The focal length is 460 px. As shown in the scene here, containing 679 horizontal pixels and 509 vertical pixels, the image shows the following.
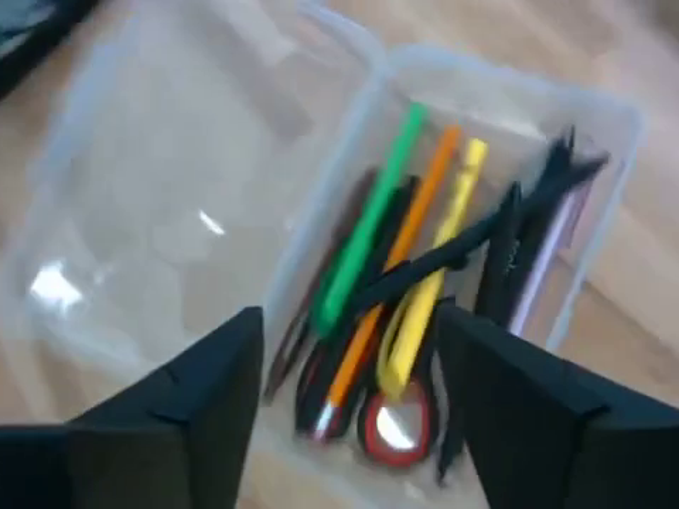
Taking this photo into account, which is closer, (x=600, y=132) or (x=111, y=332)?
(x=600, y=132)

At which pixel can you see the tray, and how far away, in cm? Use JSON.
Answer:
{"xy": [348, 323], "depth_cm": 22.7}

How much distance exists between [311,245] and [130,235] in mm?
122

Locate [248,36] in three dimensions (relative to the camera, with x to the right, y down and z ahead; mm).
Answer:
(-59, -140, 292)

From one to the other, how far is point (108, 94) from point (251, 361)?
29.9 cm

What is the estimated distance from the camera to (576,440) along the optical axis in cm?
6.3

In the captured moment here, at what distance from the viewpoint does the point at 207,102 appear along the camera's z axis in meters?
0.29

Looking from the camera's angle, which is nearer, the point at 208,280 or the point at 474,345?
the point at 474,345

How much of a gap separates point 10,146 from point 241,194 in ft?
0.69

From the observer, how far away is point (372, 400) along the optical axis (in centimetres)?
22.8

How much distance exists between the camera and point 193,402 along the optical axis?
6.1 cm

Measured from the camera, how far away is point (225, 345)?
0.08 meters

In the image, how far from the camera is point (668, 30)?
0.23 meters

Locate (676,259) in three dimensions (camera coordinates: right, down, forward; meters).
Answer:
(0.151, 0.002, 0.212)

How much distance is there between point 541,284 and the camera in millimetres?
224

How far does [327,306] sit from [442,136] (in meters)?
0.11

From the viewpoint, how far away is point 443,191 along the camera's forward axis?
23.7 cm

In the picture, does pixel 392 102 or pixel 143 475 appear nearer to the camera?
pixel 143 475
